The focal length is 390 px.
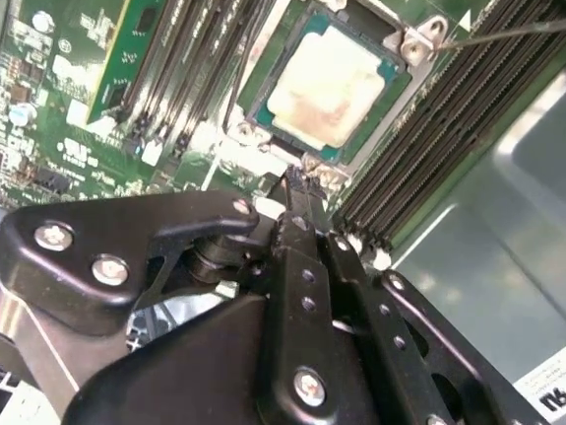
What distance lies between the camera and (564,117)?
179 mm

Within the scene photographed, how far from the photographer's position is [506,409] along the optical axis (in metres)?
0.086

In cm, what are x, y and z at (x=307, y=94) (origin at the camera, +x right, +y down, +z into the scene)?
(1.1, -5.3, 17.7)

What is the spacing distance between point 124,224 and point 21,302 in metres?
0.024

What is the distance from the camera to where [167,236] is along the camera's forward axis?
0.287 ft

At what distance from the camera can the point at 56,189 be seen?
0.676 feet

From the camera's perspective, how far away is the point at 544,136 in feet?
0.601

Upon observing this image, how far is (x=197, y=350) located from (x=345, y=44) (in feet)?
0.481

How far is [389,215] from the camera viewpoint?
220mm

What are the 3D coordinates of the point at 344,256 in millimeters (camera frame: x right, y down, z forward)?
(19, 14, 120)

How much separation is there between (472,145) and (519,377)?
0.363ft

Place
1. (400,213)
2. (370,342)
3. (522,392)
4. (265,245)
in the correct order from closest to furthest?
(370,342), (265,245), (522,392), (400,213)

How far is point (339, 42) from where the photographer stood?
0.168m

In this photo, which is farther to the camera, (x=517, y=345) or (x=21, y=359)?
(x=517, y=345)

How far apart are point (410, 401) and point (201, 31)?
15.9 cm

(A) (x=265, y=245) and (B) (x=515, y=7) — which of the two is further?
(B) (x=515, y=7)

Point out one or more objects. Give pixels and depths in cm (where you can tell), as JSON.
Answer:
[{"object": "thin wire lever", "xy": [538, 30]}, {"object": "cpu", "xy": [335, 84], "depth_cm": 17.6}]

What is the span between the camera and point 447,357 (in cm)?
10.0
